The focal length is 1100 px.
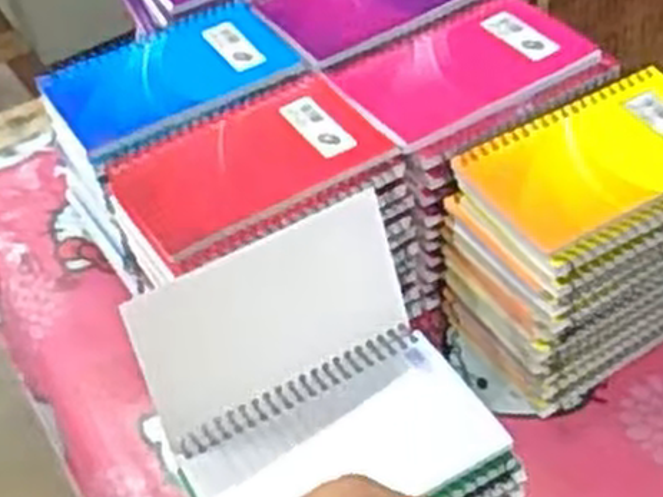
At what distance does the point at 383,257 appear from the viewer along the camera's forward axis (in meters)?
0.528

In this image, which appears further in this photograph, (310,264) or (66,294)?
(66,294)

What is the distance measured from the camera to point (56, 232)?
71.2 centimetres

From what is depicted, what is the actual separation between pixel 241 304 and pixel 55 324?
19.6cm

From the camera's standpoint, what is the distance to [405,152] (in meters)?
0.565

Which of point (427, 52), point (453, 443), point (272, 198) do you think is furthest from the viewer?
point (427, 52)

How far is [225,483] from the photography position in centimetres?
49.7

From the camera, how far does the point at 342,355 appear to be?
0.532 metres

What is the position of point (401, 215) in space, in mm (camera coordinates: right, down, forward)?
(37, -17, 581)

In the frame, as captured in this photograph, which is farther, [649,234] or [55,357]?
[55,357]

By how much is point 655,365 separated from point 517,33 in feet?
0.662

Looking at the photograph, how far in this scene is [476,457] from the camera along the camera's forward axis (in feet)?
1.594

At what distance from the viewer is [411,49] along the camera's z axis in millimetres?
624

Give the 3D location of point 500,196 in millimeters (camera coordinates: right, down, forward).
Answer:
(83, -25, 535)

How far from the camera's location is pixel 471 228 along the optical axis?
0.552m

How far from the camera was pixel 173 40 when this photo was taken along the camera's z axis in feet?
2.135

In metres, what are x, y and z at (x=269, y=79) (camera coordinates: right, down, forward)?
(-0.034, -0.094, 0.614)

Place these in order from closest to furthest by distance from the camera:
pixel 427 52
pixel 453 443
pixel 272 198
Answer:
pixel 453 443 < pixel 272 198 < pixel 427 52

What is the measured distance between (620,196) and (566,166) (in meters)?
0.032

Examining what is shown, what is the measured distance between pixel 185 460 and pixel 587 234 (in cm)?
21.2

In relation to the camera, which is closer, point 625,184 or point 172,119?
point 625,184

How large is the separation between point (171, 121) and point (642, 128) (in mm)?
248

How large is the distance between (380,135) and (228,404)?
0.532 feet
